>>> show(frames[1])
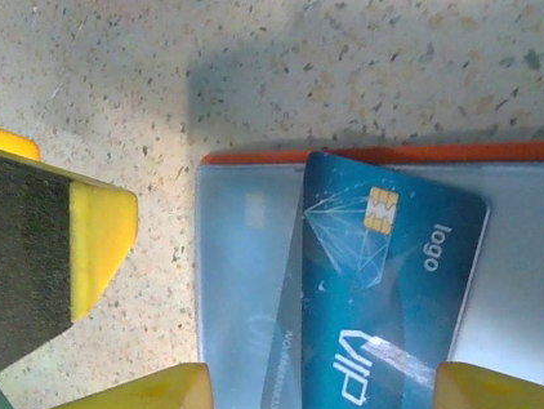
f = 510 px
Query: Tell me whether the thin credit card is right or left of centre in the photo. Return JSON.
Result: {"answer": "right"}
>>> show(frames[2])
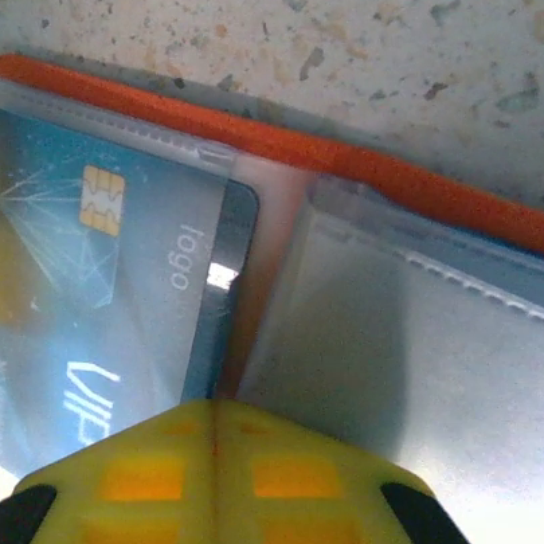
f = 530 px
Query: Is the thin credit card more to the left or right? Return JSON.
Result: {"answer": "left"}
